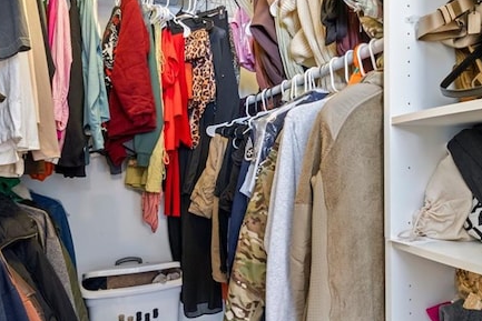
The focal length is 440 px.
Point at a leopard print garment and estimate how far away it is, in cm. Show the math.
Position in the image: (199, 78)
Opposite edges: (197, 144), (200, 29)
Size in pixels = √((200 - 197)² + (144 - 29)²) = 115 px
Actual size ≈ 63.1 cm
Depth = focal length · actual size / size in pixels = 440 · 63.1 / 115 = 241.4 cm
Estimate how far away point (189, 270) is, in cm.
248.6
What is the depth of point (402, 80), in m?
1.27
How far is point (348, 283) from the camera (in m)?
1.26
